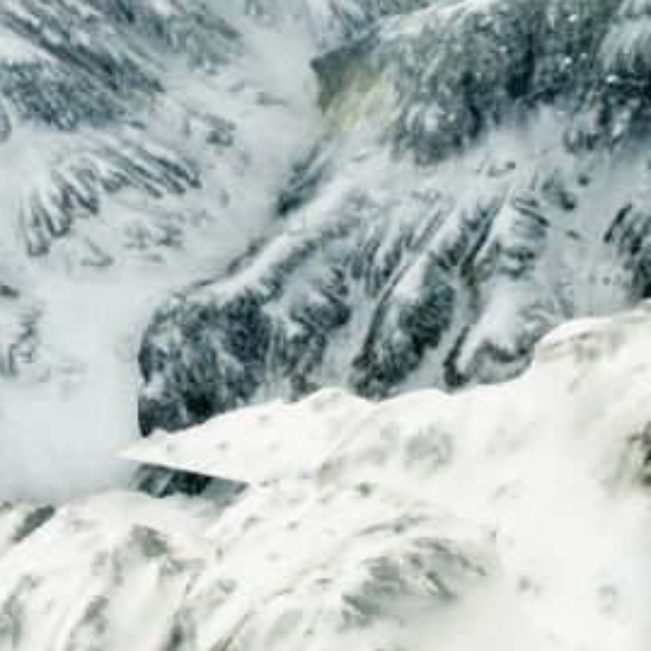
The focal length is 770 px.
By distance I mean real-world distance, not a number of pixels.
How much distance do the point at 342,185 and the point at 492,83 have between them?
3350mm

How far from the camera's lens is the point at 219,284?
544 inches

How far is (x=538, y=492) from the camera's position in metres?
7.65

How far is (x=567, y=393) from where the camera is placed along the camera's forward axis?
8.32m

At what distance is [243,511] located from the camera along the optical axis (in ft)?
33.8

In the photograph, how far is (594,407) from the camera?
7.93 m

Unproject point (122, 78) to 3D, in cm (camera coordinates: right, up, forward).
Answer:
(-418, 530, 1669)

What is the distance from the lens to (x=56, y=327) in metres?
14.7

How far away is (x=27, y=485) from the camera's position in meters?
13.6

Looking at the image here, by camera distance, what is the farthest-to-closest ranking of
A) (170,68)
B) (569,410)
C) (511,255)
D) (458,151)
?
1. (170,68)
2. (458,151)
3. (511,255)
4. (569,410)

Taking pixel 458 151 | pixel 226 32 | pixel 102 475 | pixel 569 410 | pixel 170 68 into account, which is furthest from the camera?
pixel 226 32

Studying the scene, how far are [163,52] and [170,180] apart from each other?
3.51m

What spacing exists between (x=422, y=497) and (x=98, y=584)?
3888 millimetres

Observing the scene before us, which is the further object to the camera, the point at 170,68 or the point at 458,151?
the point at 170,68

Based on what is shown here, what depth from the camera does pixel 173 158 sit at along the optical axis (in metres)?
16.3

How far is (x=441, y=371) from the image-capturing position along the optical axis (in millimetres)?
10057

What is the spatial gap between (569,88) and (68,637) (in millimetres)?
9469

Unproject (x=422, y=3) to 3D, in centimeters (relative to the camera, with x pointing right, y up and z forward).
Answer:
(240, 803, 1819)

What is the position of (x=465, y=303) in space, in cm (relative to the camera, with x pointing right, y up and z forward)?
(194, 33, 1040)

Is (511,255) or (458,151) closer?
(511,255)

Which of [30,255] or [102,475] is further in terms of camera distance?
[30,255]

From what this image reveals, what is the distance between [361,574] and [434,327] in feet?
12.8

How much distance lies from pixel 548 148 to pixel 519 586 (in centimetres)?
643
